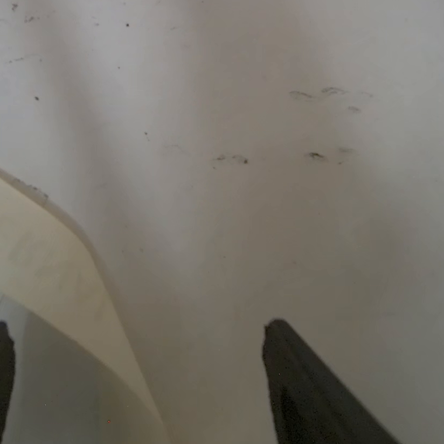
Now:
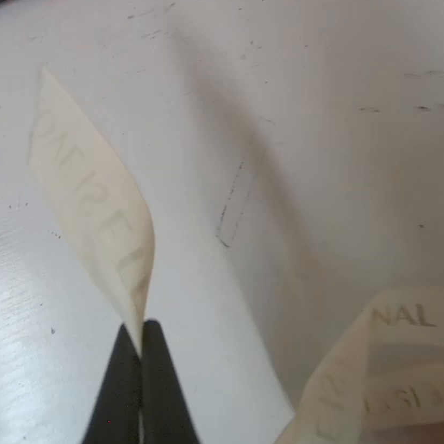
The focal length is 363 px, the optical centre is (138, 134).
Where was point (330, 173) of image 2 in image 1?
[160, 307]
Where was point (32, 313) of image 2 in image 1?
out of view
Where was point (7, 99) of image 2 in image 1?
out of view
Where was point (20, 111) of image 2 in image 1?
out of view
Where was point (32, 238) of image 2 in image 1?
out of view
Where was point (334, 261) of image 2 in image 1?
out of view
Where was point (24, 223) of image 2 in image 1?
out of view
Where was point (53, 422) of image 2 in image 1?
out of view
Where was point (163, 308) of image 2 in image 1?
out of view
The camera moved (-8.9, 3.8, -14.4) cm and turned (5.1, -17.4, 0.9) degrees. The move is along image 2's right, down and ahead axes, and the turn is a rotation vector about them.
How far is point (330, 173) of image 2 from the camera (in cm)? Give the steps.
Same point in image 1: (160, 307)
Lens distortion: small, but non-square pixels can throw off triangulation
Depth ≈ 25.1 cm
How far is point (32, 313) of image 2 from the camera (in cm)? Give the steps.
Same point in image 1: out of view, so can't triangulate
Depth ≈ 23.2 cm
